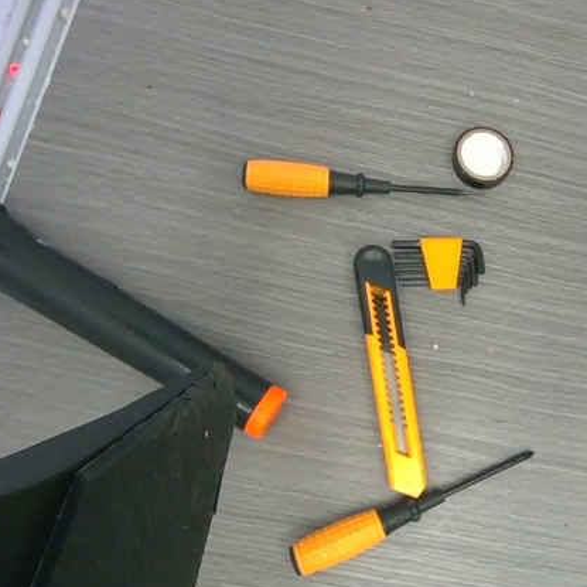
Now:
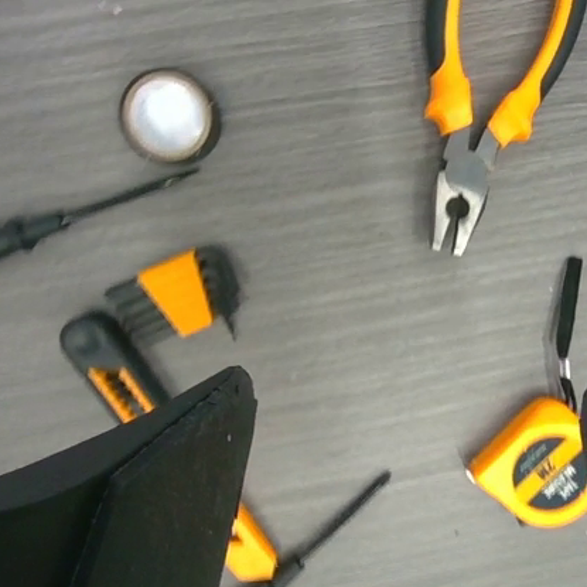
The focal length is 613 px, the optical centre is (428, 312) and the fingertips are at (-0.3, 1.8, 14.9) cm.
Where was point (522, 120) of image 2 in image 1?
out of view
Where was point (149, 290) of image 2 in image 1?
[423, 250]
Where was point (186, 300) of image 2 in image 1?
[444, 266]
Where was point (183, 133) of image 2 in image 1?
[488, 168]
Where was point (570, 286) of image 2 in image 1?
out of view
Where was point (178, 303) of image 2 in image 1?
[439, 266]
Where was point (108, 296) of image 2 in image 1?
[393, 244]
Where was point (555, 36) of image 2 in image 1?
out of view
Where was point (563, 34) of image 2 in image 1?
out of view
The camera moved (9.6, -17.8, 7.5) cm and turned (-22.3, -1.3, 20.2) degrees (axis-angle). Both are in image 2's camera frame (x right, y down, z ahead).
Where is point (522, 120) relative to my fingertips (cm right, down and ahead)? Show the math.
In image 1: out of view, so can't triangulate
Depth by eye: about 27.9 cm
Right of the camera = (x - centre x) * depth / focal length = (522 - 428) * 27.9 / 613 = 4.3 cm
Down from the camera = (y - centre y) * depth / focal length = (120 - 312) * 27.9 / 613 = -8.7 cm
From the fingertips = (right, down, depth) - fingertips = (4.3, -8.7, 27.9) - (-0.3, 1.8, 14.9) = (4.6, -10.5, 13.0) cm
Between the fingers? no
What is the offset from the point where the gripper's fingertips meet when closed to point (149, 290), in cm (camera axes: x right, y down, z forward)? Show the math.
In image 1: (423, 250)
Lens distortion: small
With the camera's turn undone = (423, 250) rotated by (22.3, 1.3, -20.2) degrees = (368, -5)
Shift in y = -5 - 290 = -295 px
Pixels from centre = -5 - 312 = -317 px
Depth = (focal length * move down - pixels from centre * move ahead) / shift = (613 * (-17.8) - (-317) * 7.5) / (-295) = (-10911.4 - (-2377.5)) / (-295) = -8533.9 / (-295) = 28.9 cm
Right of the camera: about -13.3 cm
Down from the camera: about -1.0 cm
From the fingertips = (right, down, depth) - fingertips = (-13.3, -1.0, 28.9) - (-0.3, 1.8, 14.9) = (-13.0, -2.8, 14.0) cm
Between the fingers? no
